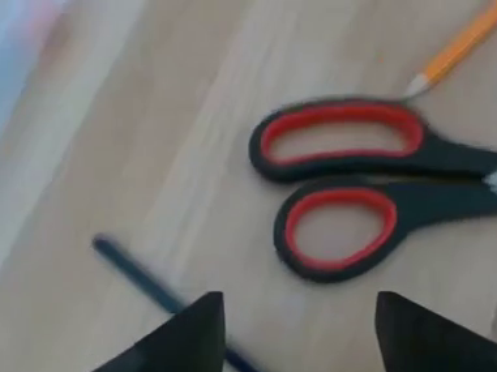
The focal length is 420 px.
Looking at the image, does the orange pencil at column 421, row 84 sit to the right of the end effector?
Yes.
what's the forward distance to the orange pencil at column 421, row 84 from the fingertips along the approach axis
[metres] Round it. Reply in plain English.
Along the tool axis, the orange pencil at column 421, row 84 sits beyond the tool tip by 0.09 m.
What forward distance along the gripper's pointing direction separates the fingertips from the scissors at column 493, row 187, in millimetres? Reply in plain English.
The gripper's remaining advance to be level with the scissors at column 493, row 187 is 61 mm.
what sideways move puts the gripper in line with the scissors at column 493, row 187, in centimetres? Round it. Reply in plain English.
The lateral shift required before the jaws line up with the scissors at column 493, row 187 is 8 cm right.
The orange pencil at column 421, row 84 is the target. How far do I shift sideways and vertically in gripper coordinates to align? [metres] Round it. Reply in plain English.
The sideways and vertical offset from the gripper's axis to the orange pencil at column 421, row 84 is 0.06 m right and 0.06 m up.
